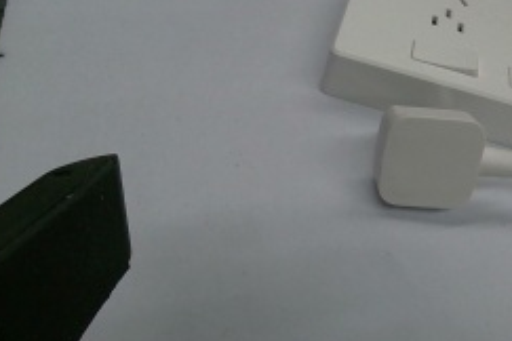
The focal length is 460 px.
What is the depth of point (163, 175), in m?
0.17
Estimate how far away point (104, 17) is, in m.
0.22
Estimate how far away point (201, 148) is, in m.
0.18
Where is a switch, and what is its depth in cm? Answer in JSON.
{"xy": [437, 51], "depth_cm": 20.4}
